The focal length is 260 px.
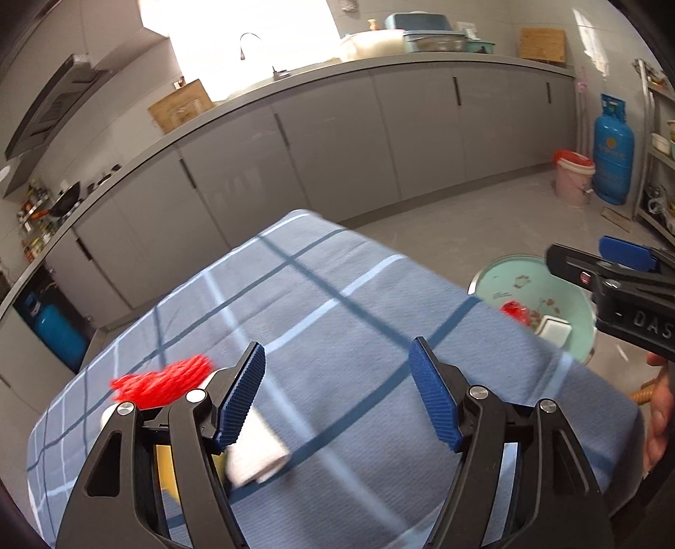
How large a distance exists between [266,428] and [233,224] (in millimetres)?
1085

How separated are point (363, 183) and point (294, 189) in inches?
12.25

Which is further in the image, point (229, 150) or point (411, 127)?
point (411, 127)

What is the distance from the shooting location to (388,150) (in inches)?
41.08

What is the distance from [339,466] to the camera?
0.472ft

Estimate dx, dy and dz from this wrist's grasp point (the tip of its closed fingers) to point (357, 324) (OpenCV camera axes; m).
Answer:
(0.021, 0.007, 0.103)

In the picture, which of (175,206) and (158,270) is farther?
(158,270)

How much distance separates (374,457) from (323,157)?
1074 mm

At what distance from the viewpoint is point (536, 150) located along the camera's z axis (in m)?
1.126

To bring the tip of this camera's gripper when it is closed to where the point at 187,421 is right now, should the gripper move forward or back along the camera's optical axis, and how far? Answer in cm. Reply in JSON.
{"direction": "back", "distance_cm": 7.2}

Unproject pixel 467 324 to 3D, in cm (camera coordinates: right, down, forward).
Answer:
(11.1, 3.9, 19.6)

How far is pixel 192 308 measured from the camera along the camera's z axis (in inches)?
12.57

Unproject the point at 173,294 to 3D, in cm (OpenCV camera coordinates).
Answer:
(-25.5, 2.6, 35.7)

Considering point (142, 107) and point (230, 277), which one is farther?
point (142, 107)

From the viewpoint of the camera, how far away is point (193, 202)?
1000 mm

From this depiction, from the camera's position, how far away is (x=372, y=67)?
0.796 meters

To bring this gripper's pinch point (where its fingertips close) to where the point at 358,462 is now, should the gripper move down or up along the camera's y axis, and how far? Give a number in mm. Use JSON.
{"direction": "down", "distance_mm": 89}

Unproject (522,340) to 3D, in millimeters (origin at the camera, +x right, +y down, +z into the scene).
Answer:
(151, 51, 165)

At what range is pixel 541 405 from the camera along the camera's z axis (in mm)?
57

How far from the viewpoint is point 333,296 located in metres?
0.268

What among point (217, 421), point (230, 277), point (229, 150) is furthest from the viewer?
point (229, 150)

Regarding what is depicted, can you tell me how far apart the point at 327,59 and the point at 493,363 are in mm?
1671

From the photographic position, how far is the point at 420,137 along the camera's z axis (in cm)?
102.3

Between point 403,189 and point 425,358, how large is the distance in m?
1.211

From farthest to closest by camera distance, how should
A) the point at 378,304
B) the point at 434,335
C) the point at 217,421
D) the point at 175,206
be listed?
the point at 175,206
the point at 378,304
the point at 434,335
the point at 217,421

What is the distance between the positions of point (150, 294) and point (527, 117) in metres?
2.421

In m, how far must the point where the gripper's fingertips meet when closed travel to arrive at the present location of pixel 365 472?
0.096
